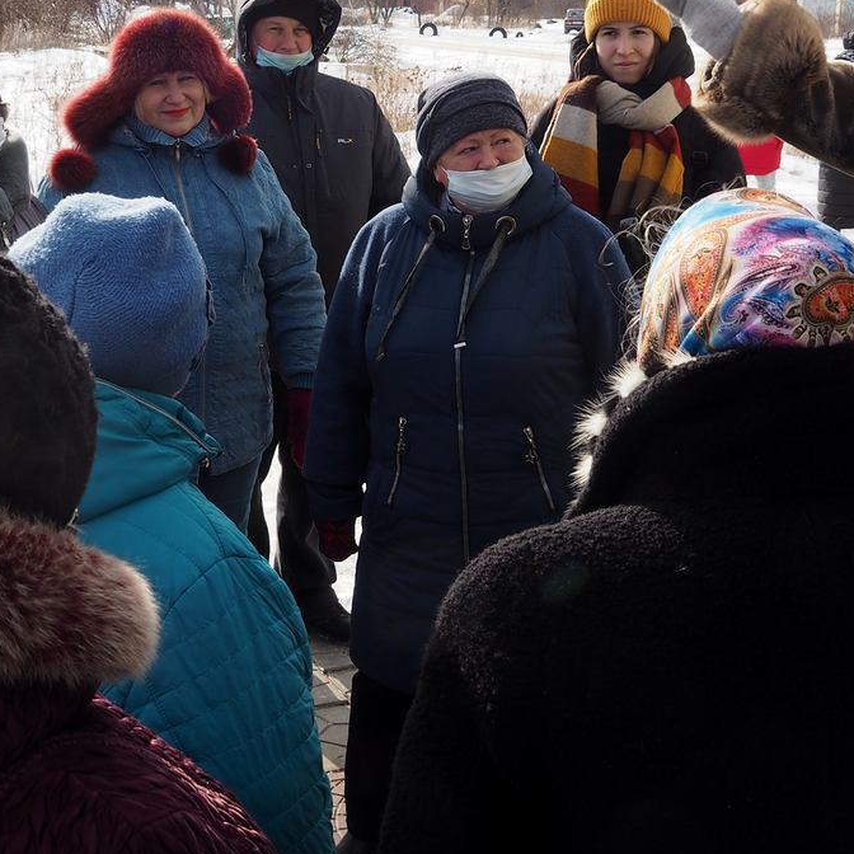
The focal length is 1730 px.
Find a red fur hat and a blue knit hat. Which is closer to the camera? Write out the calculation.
Red fur hat: pixel (141, 66), depth ≈ 314.5 cm
Blue knit hat: pixel (123, 286), depth ≈ 189.4 cm
Comparison: 189.4 < 314.5
Answer: blue knit hat
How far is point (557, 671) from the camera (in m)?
1.46
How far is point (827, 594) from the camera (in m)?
1.45
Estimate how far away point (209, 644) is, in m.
1.69
